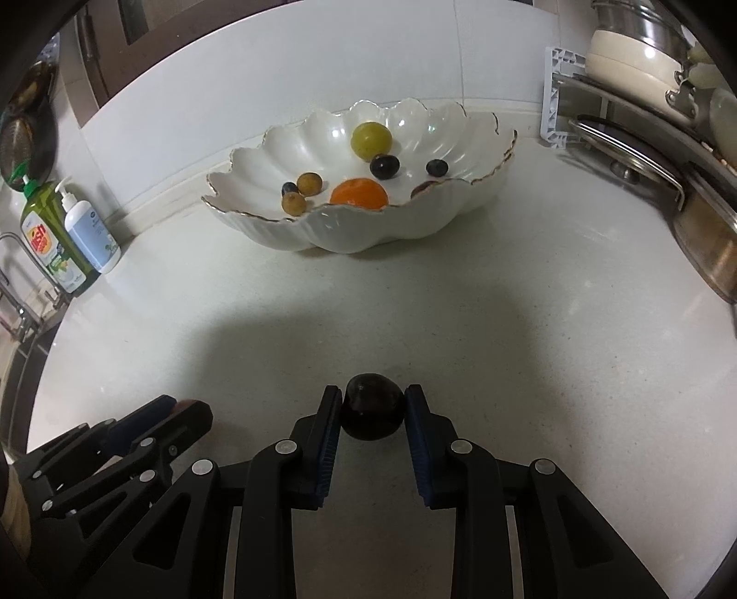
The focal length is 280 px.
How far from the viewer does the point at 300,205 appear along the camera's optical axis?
24.1 centimetres

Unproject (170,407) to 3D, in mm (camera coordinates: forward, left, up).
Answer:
(131, 121, -54)

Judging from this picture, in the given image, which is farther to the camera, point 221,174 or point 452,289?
point 221,174

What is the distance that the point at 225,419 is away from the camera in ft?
0.486

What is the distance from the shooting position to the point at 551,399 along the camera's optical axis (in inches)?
4.98

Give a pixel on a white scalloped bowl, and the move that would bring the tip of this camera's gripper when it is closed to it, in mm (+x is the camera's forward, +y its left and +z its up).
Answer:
(369, 231), offset (29, 3, 85)

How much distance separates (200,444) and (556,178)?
0.425 m

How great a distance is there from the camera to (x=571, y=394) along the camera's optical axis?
0.410 ft

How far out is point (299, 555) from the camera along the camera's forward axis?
98mm

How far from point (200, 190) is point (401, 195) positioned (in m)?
0.319

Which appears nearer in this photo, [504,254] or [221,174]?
[504,254]

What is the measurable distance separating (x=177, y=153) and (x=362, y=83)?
0.288 meters

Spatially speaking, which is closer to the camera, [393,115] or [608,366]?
[608,366]

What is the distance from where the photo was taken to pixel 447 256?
0.655 ft

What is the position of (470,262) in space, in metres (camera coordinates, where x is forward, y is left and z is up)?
(0.193, -0.070, 0.038)

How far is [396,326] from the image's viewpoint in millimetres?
170

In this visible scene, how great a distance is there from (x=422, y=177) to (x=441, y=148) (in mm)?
50

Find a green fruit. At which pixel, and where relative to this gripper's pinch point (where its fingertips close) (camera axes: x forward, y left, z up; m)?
(371, 138), offset (0.140, 0.002, 0.233)

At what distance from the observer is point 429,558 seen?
0.092 metres

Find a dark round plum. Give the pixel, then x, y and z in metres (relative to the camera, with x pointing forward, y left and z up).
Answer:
(371, 412), at (0.107, 0.000, -0.037)
